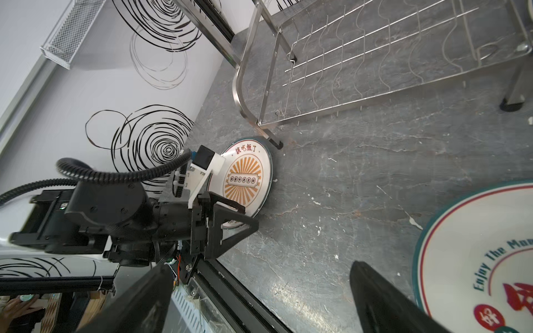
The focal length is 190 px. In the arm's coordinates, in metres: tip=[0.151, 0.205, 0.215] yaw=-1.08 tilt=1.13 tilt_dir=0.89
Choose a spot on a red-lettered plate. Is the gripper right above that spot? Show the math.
Red-lettered plate: pixel (475, 260)
Going straight down, the gripper lands at: (362, 274)
Offset right in the picture ≈ 0.106 m
Offset up in the picture ≈ 0.010 m
Picture right, in the arm's axes = (cos(yaw), sin(yaw)) = (cos(-1.08), sin(-1.08)) = (0.471, -0.882)
Picture up, in the arm's axes = (-sin(yaw), cos(yaw)) = (0.882, 0.471)
Move = offset right × picture right + offset up × picture up = 0.106 × (0.471, -0.882) + 0.010 × (0.882, 0.471) = (0.059, -0.089) m
New position = tip + move = (0.151, 0.205) + (0.059, -0.089) = (0.210, 0.116) m
Length of the move = √(0.059² + (-0.089)²) = 0.107 m
Lined up (within 0.02 m)? 0.107 ≥ 0.02, so no
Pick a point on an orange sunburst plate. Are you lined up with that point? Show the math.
Orange sunburst plate: pixel (244, 178)
Going straight down, the gripper lands at: (362, 274)
Offset right in the picture ≈ -0.200 m
Offset up in the picture ≈ 0.184 m
Picture right, in the arm's axes = (cos(yaw), sin(yaw)) = (cos(-1.08), sin(-1.08)) = (0.471, -0.882)
Picture up, in the arm's axes = (-sin(yaw), cos(yaw)) = (0.882, 0.471)
Move = offset right × picture right + offset up × picture up = -0.200 × (0.471, -0.882) + 0.184 × (0.882, 0.471) = (0.068, 0.263) m
New position = tip + move = (0.151, 0.205) + (0.068, 0.263) = (0.219, 0.468) m
Length of the move = √(0.068² + 0.263²) = 0.272 m
Lined up (within 0.02 m)? 0.272 ≥ 0.02, so no
